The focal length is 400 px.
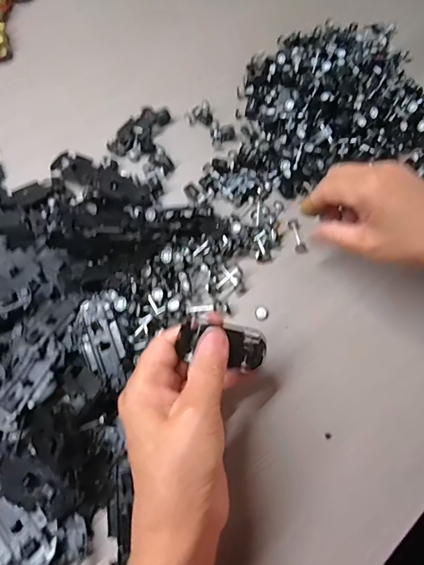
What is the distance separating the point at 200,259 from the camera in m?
0.359

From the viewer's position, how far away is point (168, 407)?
256 mm

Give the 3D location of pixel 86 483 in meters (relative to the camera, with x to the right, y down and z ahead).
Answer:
(-0.085, 0.137, 0.311)

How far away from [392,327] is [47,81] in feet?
1.595

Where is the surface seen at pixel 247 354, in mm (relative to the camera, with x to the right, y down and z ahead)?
(27, 50, 297)

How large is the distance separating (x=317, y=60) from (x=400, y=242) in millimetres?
275

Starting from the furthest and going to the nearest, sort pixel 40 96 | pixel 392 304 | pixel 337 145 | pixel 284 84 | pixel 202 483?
1. pixel 40 96
2. pixel 284 84
3. pixel 337 145
4. pixel 392 304
5. pixel 202 483

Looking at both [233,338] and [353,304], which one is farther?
[353,304]

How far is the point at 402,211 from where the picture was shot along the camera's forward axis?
0.261 metres

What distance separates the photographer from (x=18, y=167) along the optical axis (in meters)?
0.426

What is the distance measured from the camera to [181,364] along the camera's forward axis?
0.953 ft

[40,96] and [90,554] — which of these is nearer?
[90,554]

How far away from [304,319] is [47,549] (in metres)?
0.236

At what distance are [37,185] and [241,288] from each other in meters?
0.231

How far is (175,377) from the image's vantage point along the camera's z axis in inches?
10.99

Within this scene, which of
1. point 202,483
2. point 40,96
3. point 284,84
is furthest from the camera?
point 40,96

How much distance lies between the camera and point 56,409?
303 millimetres

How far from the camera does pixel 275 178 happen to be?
39.1cm

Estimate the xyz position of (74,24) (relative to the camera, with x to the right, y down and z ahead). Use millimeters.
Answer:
(-185, -354, 534)

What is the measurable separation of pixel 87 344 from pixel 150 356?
0.239ft

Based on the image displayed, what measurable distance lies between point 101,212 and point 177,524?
261mm

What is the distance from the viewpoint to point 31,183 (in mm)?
414

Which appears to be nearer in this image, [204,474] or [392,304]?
[204,474]
